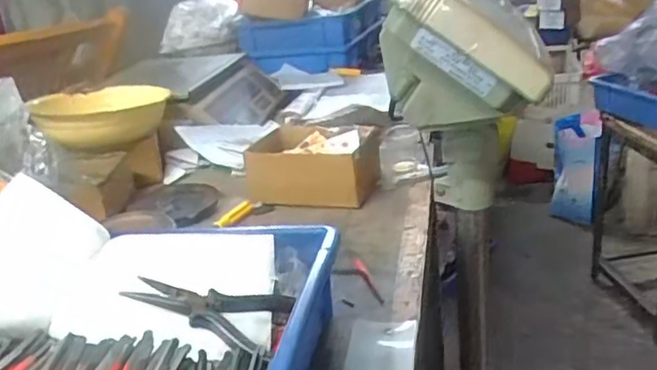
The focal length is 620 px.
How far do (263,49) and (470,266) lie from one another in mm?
770

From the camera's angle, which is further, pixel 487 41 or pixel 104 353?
pixel 487 41

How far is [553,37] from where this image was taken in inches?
100.21

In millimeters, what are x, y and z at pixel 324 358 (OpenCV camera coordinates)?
(-3, 135, 481)

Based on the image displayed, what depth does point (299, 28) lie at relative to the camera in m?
1.399

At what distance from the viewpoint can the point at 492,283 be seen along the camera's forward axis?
5.242 ft

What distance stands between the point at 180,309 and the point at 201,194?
33.5 cm

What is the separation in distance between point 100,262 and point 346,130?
0.393 m

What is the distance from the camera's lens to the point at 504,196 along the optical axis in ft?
7.103

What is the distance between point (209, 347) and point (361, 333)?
0.123 m

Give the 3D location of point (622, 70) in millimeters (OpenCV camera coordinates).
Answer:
(701, -273, 1476)

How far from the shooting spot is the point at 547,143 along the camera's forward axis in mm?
2104

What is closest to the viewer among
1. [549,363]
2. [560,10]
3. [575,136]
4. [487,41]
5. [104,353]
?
[104,353]

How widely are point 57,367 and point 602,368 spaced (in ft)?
4.079

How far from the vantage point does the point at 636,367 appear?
1.339m

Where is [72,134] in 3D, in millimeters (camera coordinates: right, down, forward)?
(-344, -68, 831)

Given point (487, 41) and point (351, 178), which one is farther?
point (351, 178)

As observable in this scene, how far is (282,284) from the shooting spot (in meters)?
0.528

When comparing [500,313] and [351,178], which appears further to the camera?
[500,313]

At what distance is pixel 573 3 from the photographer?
2530mm

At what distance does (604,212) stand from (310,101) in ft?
3.848

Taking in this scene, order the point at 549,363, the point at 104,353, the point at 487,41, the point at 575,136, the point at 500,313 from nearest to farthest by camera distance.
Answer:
the point at 104,353, the point at 487,41, the point at 549,363, the point at 500,313, the point at 575,136

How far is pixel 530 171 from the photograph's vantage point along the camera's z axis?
7.104ft
